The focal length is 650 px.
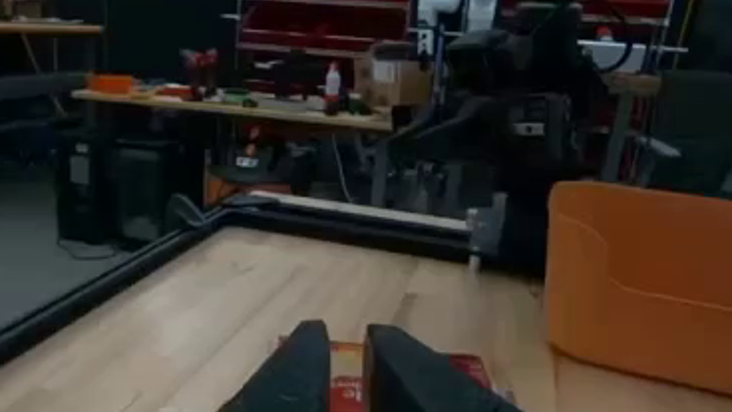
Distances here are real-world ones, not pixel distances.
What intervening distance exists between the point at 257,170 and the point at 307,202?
2233 mm

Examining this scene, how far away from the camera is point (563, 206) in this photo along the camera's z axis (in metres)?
0.627

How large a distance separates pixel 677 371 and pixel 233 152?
9.543ft

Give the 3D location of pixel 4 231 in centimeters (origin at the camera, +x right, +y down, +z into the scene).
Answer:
(-190.9, 13.2, 320.9)

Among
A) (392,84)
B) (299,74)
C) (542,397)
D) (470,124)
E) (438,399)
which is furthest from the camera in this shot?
(299,74)

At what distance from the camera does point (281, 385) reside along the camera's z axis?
0.255 ft

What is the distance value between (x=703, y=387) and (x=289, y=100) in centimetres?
306.4

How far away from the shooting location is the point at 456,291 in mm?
666

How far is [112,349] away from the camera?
18.65 inches

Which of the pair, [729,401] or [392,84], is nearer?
[729,401]

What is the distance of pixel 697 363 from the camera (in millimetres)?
502

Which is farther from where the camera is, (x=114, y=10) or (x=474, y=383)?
(x=114, y=10)

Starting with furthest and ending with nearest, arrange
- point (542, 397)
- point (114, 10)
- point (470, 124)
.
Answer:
point (114, 10)
point (470, 124)
point (542, 397)

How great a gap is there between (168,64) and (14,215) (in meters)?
1.627

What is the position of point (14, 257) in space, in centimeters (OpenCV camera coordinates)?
(-167.6, 24.3, 289.8)

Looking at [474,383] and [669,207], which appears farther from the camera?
[669,207]

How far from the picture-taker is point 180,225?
76.8cm

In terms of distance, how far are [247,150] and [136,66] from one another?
1883 millimetres

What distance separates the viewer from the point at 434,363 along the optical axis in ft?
0.287

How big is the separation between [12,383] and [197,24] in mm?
4544

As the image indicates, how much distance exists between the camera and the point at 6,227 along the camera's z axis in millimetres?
3279

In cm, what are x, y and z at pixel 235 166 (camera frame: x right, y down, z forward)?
(-64.1, -19.4, 311.8)

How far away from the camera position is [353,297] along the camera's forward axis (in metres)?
0.631
